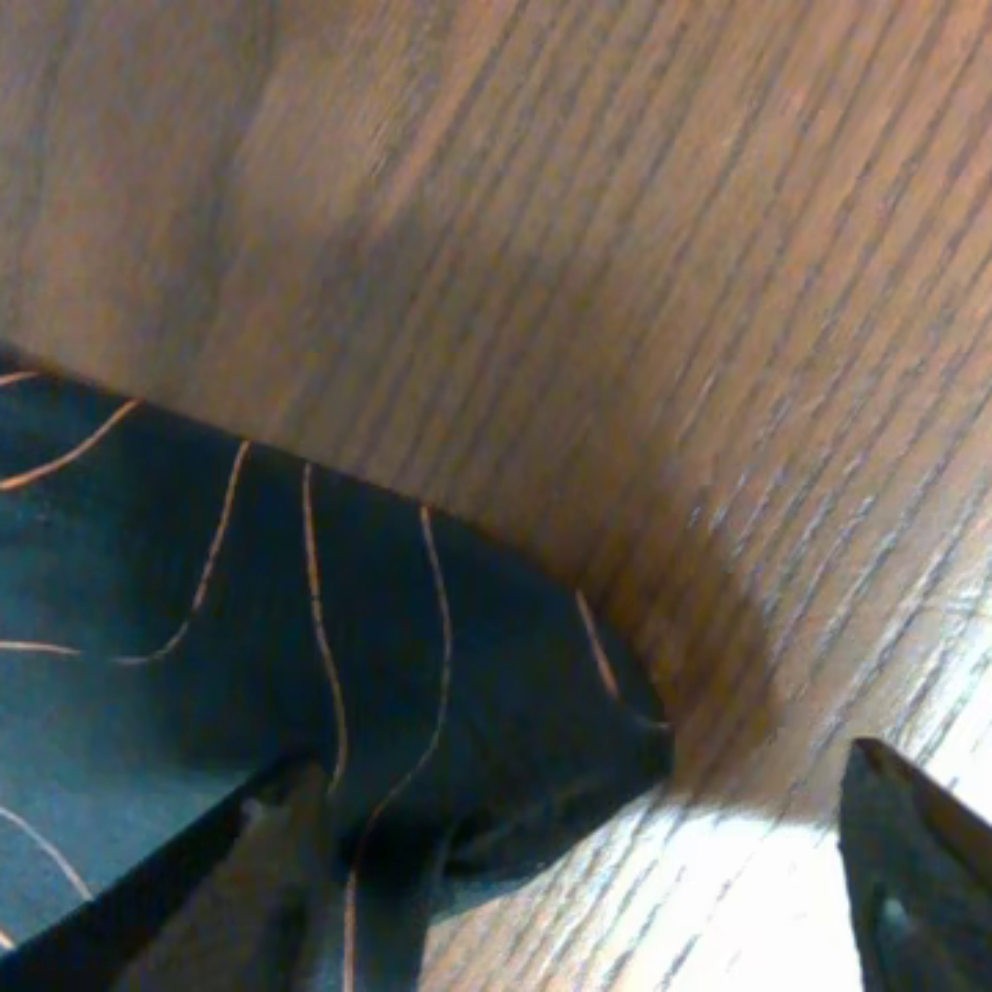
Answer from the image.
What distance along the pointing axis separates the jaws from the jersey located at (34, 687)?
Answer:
24 mm.
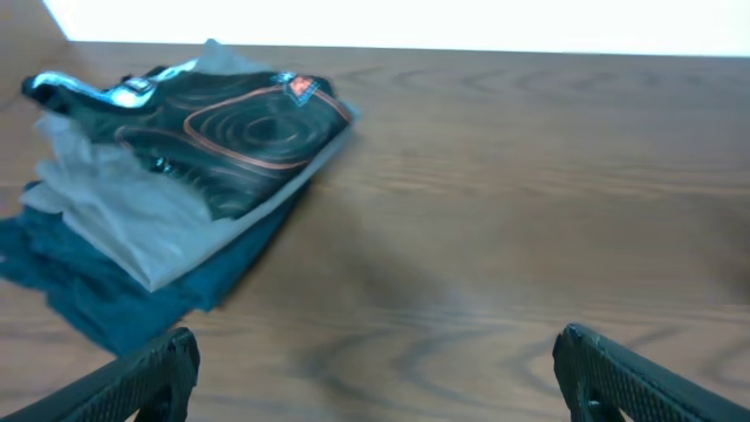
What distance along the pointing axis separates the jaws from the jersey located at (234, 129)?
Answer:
300 mm.
